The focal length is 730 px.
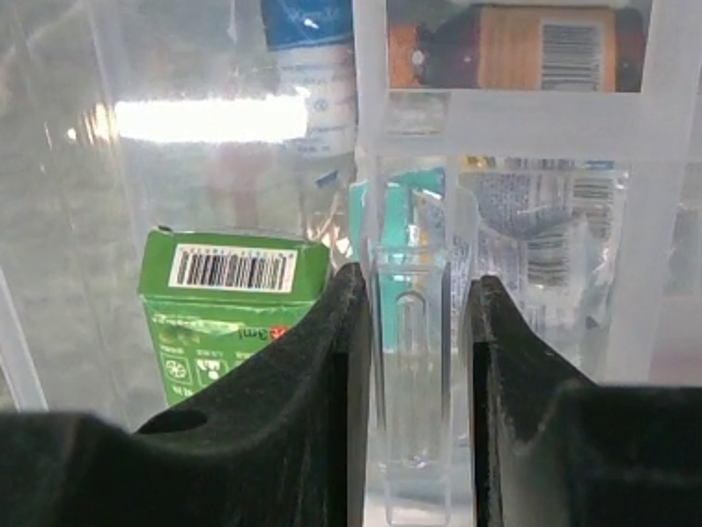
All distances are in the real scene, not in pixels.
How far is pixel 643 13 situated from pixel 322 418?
20.7 cm

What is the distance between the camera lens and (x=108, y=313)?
1.230 ft

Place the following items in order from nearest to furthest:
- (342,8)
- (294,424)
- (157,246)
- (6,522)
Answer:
(6,522) → (294,424) → (157,246) → (342,8)

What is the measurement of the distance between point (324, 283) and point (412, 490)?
0.062 m

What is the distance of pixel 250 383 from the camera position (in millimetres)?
92

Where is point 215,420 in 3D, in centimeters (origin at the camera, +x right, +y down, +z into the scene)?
(-1.4, 1.6, 7.9)

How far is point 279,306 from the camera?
0.135m

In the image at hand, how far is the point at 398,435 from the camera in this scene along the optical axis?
16.4 cm

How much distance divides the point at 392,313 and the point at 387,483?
0.152 ft

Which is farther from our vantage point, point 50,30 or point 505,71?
point 50,30

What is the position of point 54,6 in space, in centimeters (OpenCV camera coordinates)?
(-13.6, -11.9, 34.6)

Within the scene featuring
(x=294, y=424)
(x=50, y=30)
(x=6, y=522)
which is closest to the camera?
(x=6, y=522)

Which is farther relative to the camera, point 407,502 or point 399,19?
point 399,19

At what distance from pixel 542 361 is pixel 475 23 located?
0.185 m

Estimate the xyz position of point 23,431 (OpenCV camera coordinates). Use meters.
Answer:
(-0.015, 0.008, 0.038)

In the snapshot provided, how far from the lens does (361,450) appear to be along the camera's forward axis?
0.127m

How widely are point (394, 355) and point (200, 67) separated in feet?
0.692

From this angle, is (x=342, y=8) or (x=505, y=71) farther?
(x=342, y=8)

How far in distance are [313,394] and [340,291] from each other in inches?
1.82

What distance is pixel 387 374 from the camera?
15.8 cm

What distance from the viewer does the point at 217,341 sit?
0.142 meters

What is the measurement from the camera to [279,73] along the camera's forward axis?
297 millimetres

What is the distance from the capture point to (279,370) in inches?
3.81
